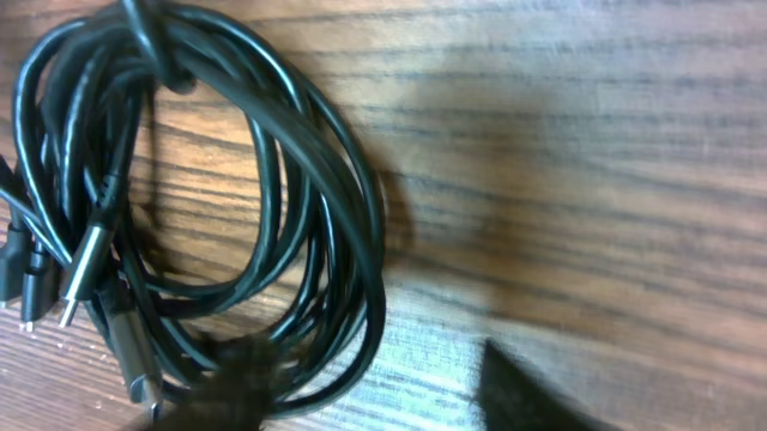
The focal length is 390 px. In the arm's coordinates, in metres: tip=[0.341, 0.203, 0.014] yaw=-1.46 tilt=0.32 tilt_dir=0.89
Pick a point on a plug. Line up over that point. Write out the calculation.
Plug: at (41, 275)
Going straight down, the gripper lands at: (397, 312)
Error right in the picture ≈ -0.130 m
Error up in the picture ≈ 0.002 m
Picture right, in the arm's axes = (cos(yaw), sin(yaw)) = (cos(-1.46), sin(-1.46)) = (0.111, -0.994)
Picture up, in the arm's axes = (-sin(yaw), cos(yaw)) = (0.994, 0.111)
Move = error right × picture right + error up × picture up = -0.130 × (0.111, -0.994) + 0.002 × (0.994, 0.111) = (-0.012, 0.129) m
Target = tip + move = (0.341, 0.203) + (-0.012, 0.129) = (0.329, 0.332) m
Length of the move = √((-0.012)² + 0.129²) = 0.130 m
Lined up to begin with (within 0.02 m)? 0.130 ≥ 0.02, so no
